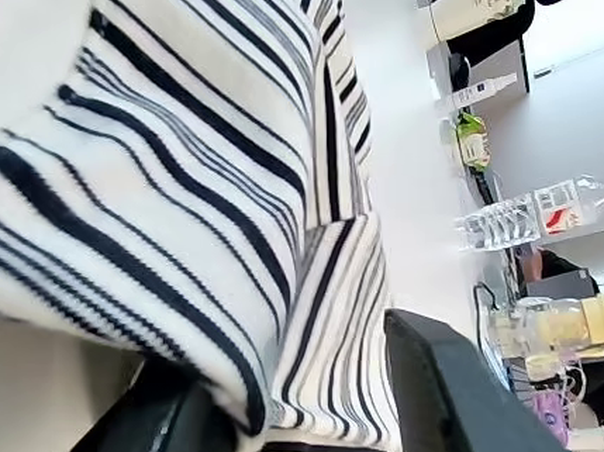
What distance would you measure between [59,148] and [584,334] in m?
0.758

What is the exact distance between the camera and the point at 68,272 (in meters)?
0.065

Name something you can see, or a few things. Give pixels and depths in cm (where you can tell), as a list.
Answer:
- baby bottle (570,324): 64.5 cm
- clear water bottle (542,213)

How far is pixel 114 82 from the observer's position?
101mm

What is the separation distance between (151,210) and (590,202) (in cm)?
72.4

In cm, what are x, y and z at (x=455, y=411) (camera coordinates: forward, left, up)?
(5.7, -2.2, -2.7)

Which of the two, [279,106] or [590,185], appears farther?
[590,185]

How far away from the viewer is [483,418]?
0.056 m

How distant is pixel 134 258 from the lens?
7.1cm

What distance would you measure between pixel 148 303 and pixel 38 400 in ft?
0.155

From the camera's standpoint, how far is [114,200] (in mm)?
78

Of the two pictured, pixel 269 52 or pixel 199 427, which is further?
pixel 269 52

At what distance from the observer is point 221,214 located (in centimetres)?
9.2

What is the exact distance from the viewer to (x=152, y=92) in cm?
10.5

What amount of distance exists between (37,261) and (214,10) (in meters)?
0.085

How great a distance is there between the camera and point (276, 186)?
111 mm

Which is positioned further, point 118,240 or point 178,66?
point 178,66

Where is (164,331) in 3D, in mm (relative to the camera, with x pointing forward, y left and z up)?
(65, 21, -16)
